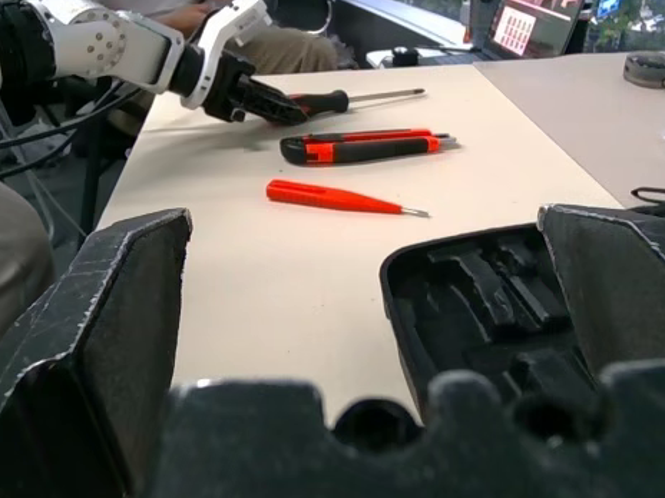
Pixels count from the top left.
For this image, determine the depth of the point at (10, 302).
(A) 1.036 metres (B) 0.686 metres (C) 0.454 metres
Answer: B
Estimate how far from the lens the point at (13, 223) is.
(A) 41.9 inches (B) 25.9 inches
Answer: B
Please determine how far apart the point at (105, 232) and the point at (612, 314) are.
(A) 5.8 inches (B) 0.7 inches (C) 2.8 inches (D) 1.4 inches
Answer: C
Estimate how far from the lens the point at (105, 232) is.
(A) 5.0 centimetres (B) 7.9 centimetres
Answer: B
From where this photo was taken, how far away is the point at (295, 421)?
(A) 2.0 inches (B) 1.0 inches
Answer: A
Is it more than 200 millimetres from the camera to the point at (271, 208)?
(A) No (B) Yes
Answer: B
